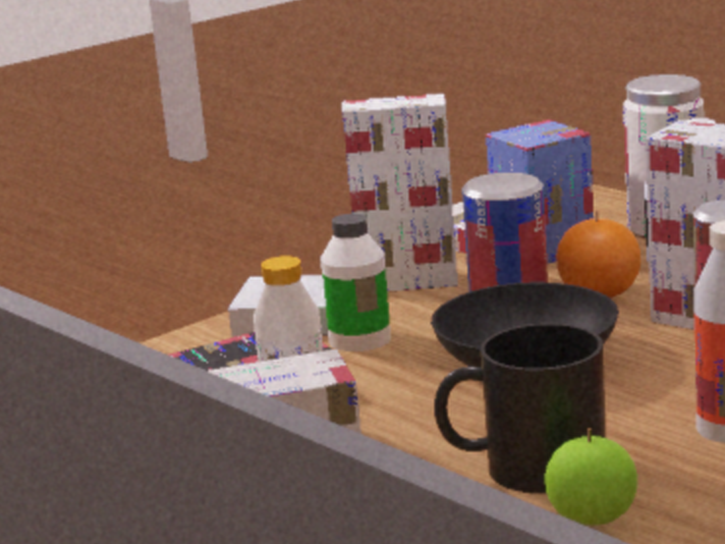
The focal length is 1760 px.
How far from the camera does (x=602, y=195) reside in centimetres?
190.4

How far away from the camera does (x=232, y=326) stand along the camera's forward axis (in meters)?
1.595

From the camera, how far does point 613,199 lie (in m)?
1.887

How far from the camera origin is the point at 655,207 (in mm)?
1503

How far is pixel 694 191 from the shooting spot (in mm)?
1474

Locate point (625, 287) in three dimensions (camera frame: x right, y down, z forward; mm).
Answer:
(238, 14, 1589)

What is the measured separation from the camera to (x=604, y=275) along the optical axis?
1570 mm

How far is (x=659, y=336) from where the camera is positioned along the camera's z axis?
1.511m

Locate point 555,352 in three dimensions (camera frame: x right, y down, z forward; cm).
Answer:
(14.3, 6.0, 130.5)

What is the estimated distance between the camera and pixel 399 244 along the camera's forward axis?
1659 mm

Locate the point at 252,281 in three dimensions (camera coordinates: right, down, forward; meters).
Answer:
(-0.102, 0.009, 1.650)

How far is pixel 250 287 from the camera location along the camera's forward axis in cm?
163.5
